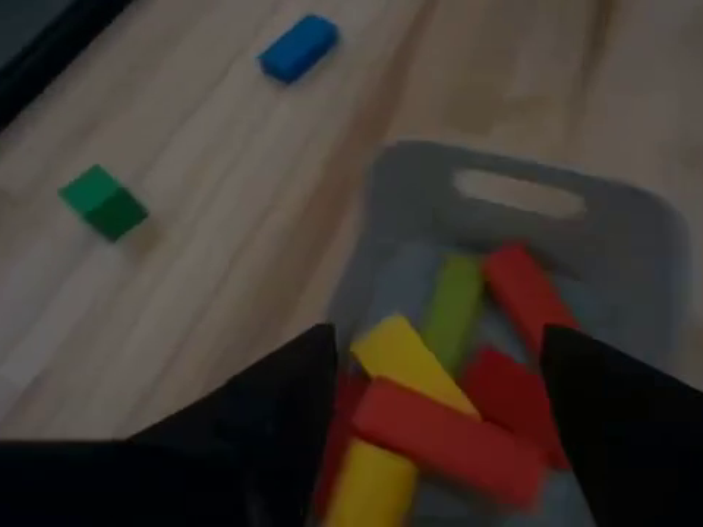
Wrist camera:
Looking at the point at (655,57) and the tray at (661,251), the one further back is the point at (655,57).
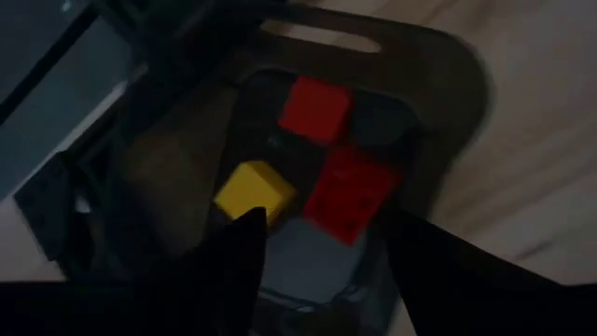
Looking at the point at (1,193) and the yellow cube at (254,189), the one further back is the point at (1,193).
